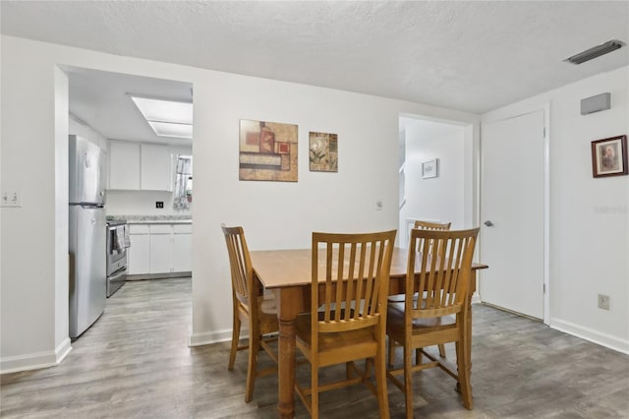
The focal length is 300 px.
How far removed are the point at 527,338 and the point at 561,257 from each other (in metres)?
0.89

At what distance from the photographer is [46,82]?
6.91 feet

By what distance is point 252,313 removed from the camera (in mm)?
1684

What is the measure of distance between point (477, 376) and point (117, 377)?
238cm

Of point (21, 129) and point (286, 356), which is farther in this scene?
point (21, 129)

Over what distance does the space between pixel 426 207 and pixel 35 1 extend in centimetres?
424

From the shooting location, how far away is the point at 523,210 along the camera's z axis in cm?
317

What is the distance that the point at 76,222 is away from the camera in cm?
249

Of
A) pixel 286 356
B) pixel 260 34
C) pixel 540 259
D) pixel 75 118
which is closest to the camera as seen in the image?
pixel 286 356

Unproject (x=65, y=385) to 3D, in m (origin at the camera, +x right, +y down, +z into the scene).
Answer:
(-1.55, 1.09, 1.85)

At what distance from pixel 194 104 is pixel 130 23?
0.70 m

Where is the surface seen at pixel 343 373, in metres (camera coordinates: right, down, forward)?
(0.20, 1.11, 2.02)

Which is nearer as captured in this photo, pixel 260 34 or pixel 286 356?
pixel 286 356

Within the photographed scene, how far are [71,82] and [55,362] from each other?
2.35 metres

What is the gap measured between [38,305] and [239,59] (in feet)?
7.55

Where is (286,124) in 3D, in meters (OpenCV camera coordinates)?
(-0.26, -0.79, 2.77)

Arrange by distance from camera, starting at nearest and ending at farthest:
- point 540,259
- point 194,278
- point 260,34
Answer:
point 260,34, point 194,278, point 540,259

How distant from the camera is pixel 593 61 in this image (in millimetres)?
2342

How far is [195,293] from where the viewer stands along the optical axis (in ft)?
8.11

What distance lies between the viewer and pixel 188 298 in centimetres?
367

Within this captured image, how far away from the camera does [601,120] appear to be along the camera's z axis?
257 cm

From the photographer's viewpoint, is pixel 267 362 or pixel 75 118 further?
pixel 75 118

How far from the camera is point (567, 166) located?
2.81m
